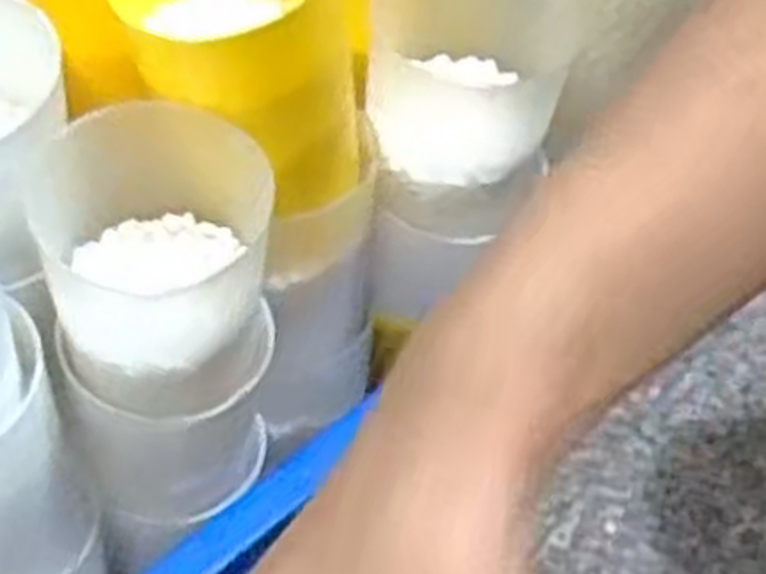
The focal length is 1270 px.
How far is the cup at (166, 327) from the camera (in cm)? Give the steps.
Edges: (153, 101), (155, 417)
Real size: about 8.7 cm
Size in pixels = sqrt((155 - 153)^2 + (417 - 101)^2) = 316 px
Depth = focal length * real size / size in pixels = 1270 * 8.7 / 316 = 35.0 cm
